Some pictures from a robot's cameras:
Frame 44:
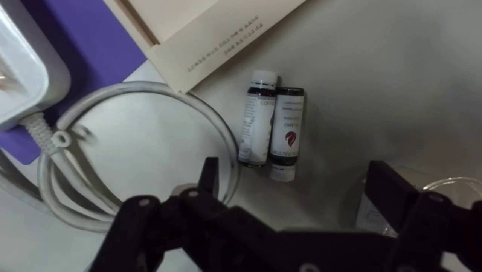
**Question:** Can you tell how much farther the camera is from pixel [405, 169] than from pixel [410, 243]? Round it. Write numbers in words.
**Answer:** twenty centimetres

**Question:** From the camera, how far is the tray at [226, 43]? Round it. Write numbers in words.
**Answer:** nineteen centimetres

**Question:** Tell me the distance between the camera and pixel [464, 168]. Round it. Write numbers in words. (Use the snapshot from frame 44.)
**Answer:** thirty centimetres

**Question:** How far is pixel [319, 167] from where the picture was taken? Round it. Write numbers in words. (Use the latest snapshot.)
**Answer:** twenty-six centimetres

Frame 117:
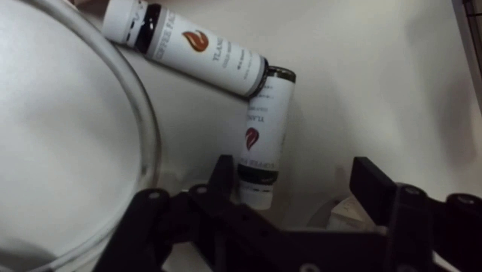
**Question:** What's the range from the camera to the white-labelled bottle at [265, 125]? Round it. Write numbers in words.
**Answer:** fifteen centimetres

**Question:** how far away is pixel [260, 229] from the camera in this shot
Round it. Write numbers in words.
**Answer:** nine centimetres

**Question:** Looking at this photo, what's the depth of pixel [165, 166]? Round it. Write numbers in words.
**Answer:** fifteen centimetres

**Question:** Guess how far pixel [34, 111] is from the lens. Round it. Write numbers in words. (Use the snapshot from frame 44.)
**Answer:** eighteen centimetres

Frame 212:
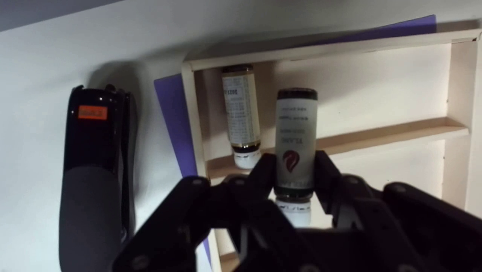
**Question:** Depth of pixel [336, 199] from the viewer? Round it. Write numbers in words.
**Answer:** thirteen centimetres

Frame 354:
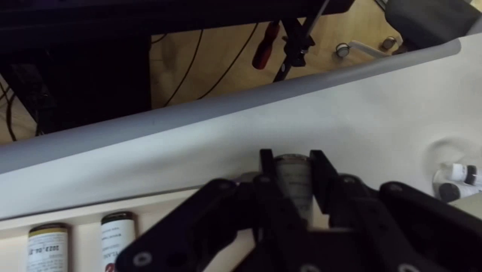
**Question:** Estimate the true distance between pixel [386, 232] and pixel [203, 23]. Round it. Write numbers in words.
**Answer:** twenty-nine centimetres

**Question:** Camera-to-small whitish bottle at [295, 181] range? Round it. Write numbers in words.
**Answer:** sixteen centimetres

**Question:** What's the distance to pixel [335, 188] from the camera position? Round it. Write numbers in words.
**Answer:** thirteen centimetres

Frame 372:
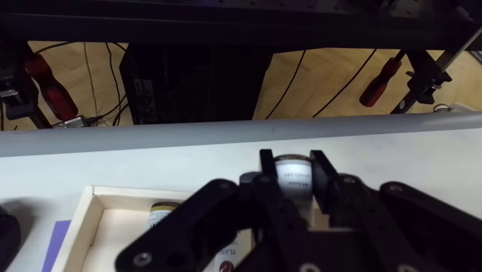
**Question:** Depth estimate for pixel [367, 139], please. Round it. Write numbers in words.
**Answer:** twenty-nine centimetres

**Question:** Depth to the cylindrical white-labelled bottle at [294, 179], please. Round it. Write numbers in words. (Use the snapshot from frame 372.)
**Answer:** fifteen centimetres

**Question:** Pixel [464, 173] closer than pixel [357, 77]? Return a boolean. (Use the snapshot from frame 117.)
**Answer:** false

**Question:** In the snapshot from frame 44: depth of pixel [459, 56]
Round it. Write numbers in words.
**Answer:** twenty-seven centimetres

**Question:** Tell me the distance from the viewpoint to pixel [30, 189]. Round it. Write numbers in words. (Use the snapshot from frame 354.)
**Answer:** twenty-three centimetres

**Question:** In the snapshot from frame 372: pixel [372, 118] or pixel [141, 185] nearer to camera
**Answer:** pixel [141, 185]

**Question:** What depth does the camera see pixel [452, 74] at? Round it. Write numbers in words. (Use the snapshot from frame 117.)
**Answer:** twenty-six centimetres

